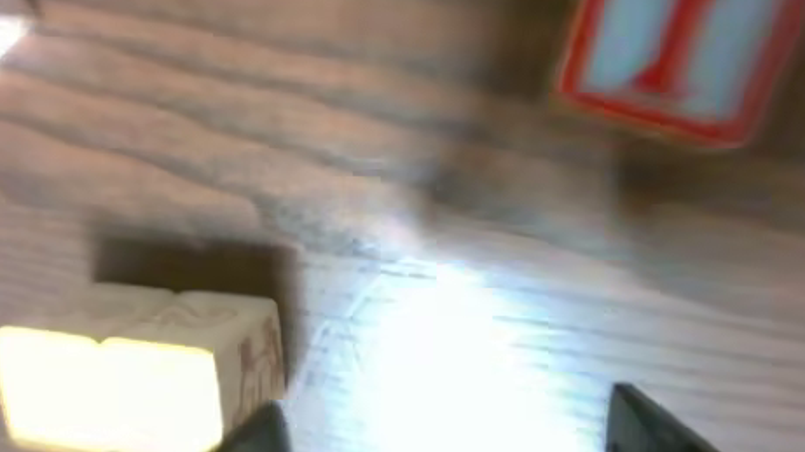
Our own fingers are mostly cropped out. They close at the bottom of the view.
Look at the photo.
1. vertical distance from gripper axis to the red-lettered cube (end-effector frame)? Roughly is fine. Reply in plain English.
Offset is 6 centimetres up.
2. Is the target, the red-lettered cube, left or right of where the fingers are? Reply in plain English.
Pretty sure it's right.
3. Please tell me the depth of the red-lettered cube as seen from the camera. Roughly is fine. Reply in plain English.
It's 8 centimetres away.
